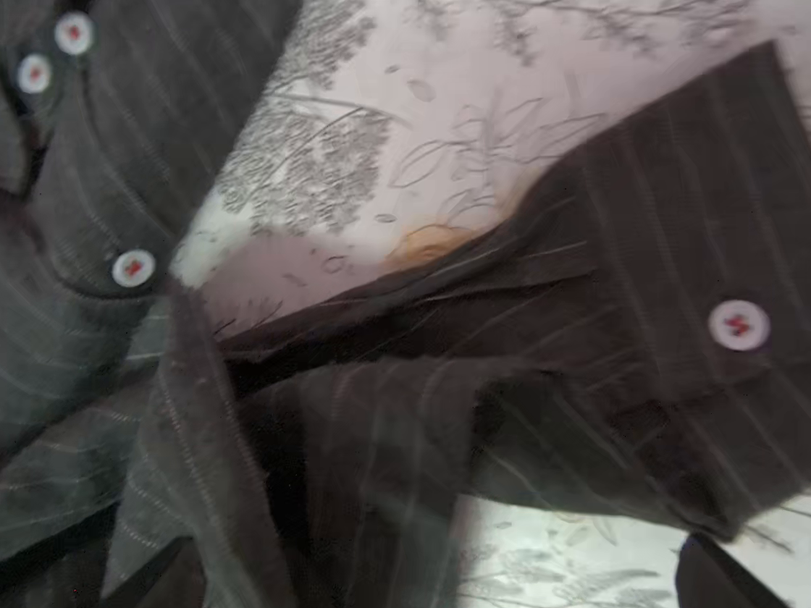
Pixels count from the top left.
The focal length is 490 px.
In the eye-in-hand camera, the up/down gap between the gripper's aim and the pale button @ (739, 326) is 2.7 cm up.
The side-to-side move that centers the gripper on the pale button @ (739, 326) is 7.5 cm to the right.
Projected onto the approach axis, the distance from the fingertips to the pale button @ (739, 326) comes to 4.0 cm.
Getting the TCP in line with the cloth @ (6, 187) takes 15.7 cm to the left and 3.9 cm up.
